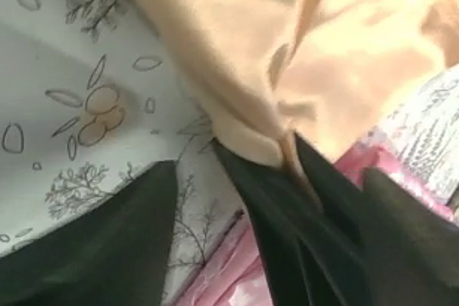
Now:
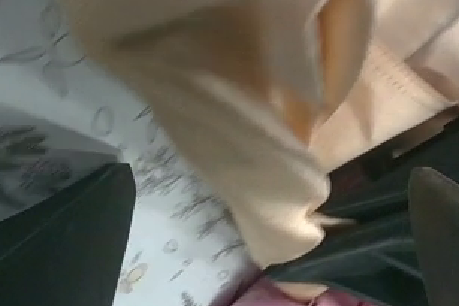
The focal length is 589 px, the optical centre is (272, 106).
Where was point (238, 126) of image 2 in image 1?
moved
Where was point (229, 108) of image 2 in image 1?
moved
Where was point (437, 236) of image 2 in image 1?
on the gripper
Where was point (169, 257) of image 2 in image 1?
hidden
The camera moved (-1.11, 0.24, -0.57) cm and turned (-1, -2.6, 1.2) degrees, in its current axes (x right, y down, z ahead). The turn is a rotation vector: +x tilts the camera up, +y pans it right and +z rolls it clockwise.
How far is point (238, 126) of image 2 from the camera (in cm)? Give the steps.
Same point in image 1: it moved, so can't triangulate
Depth ≈ 13.2 cm
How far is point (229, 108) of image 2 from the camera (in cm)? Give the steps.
Same point in image 1: it moved, so can't triangulate
Depth ≈ 12.8 cm
